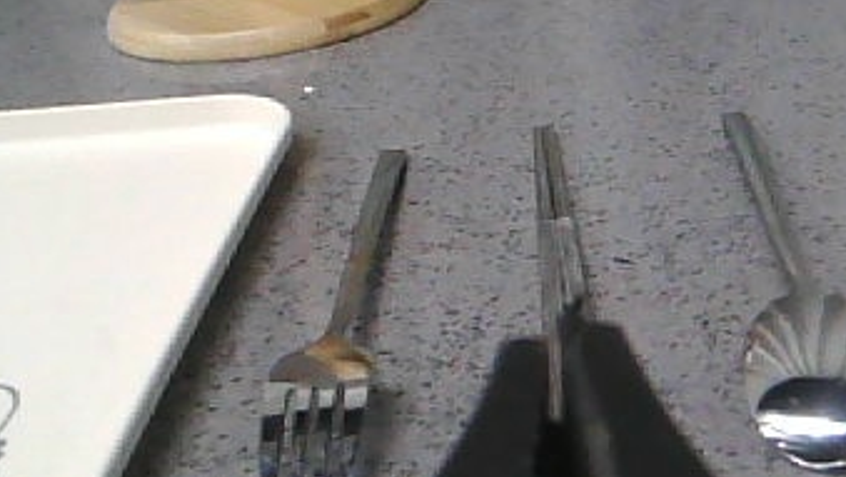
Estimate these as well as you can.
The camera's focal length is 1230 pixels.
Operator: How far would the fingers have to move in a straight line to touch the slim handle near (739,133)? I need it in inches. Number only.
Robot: 11.8
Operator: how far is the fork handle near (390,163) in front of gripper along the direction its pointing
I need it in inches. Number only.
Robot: 11.0
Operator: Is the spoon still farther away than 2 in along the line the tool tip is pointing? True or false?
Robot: True.
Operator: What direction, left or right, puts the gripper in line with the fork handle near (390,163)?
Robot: left
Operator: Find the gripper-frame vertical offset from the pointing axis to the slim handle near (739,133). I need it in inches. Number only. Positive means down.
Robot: 3.4
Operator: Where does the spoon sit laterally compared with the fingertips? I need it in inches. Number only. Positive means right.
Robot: 2.3
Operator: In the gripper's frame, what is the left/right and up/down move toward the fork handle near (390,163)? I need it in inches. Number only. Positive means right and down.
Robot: (-2.2, 3.9)
